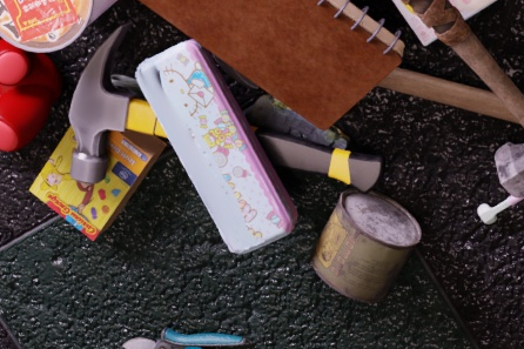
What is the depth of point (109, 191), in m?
1.133
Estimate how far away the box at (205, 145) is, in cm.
104.3
